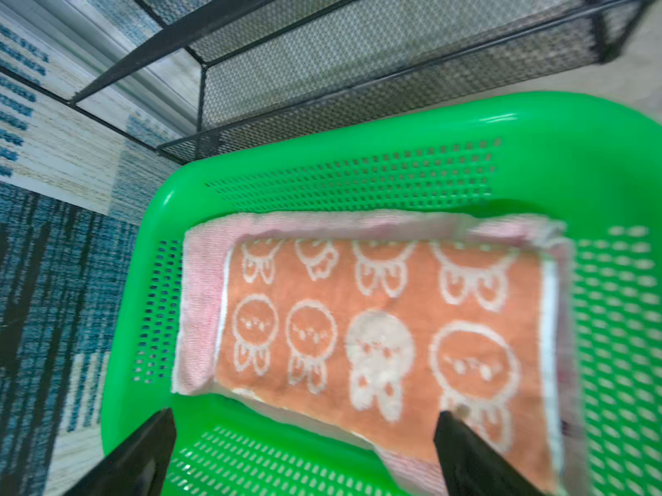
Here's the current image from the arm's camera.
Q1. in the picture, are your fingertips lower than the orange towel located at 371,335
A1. yes

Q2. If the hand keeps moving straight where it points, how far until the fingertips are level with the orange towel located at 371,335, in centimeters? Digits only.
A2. 9.8

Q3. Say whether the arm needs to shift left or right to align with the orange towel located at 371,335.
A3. right

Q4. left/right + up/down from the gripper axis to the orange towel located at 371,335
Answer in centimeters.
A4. right by 5.3, then down by 6.9

